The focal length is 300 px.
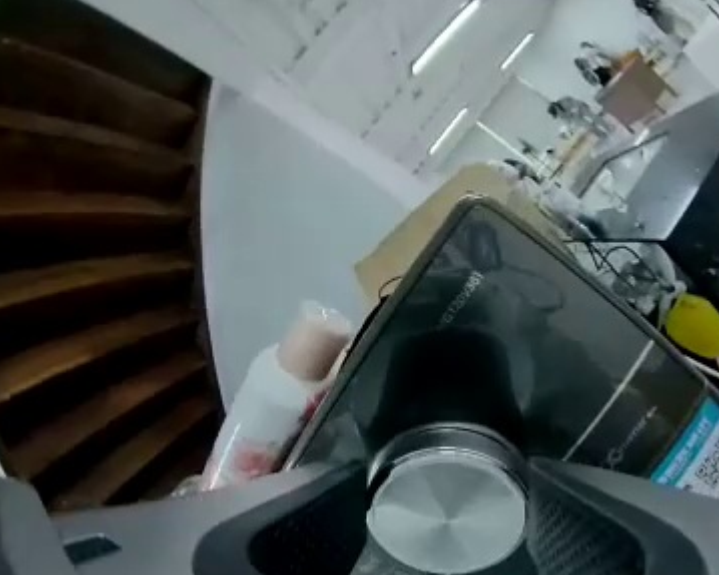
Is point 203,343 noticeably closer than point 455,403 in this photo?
No

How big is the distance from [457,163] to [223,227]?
526.1 centimetres

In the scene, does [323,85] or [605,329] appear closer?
[605,329]

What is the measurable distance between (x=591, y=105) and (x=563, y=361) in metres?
6.027

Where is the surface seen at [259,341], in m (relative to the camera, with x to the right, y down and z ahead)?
(-0.574, 0.297, 1.754)

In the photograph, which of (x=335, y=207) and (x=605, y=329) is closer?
(x=605, y=329)

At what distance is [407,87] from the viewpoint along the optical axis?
3482 millimetres

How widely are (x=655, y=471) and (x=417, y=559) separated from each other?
0.124m

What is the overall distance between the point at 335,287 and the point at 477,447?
61.17 inches

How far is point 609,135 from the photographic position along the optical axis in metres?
3.590

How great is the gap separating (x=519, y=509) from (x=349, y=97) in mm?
3481

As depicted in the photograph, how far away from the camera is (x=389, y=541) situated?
103 mm

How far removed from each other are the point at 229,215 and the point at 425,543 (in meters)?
1.818

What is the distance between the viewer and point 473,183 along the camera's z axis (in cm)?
86.9

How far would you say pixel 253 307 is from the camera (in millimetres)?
1732

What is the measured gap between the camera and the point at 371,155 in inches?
78.71

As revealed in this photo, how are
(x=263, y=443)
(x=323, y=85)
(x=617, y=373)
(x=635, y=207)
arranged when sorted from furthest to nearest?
(x=323, y=85) → (x=635, y=207) → (x=263, y=443) → (x=617, y=373)

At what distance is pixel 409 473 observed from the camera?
99mm

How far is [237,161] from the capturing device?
5.412ft

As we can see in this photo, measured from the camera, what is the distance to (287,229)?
1645 millimetres

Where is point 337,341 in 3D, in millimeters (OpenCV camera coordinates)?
(-12, 27, 157)

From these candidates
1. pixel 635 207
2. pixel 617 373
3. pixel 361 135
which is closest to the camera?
pixel 617 373

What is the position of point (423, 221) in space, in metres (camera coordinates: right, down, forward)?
(0.200, -0.217, 0.961)
